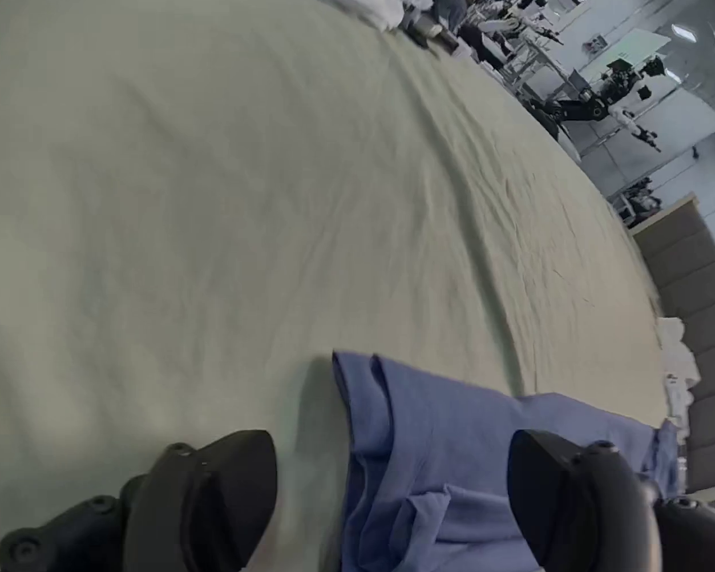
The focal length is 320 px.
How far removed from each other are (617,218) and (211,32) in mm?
1405

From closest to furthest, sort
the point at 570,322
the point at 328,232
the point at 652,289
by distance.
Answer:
the point at 328,232
the point at 570,322
the point at 652,289

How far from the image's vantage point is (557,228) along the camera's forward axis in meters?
0.437

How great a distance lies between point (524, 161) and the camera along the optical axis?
1.615ft

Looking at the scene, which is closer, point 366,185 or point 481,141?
point 366,185

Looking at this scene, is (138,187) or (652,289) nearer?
(138,187)

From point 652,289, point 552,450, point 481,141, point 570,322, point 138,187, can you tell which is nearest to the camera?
point 552,450

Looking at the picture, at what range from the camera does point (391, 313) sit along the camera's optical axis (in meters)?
0.188

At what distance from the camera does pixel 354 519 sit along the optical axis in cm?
11.7

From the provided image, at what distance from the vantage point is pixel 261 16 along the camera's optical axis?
10.83 inches

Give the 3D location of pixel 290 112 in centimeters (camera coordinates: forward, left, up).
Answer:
(22.1, 5.4, 13.0)

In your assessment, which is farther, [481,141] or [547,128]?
[547,128]

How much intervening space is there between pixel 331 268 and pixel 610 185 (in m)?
3.384

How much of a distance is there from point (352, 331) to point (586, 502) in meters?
0.132

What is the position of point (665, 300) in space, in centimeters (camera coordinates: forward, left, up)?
(86.9, -118.8, -5.5)

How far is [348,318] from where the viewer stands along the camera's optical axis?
6.72 inches

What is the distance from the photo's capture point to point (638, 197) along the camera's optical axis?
9.734ft

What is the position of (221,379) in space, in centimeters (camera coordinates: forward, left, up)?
(12.5, 5.7, -3.9)

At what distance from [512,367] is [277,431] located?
0.597 ft

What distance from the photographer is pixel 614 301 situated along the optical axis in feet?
1.608

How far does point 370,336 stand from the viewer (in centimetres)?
17.3

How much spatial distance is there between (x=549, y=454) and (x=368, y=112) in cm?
29.8
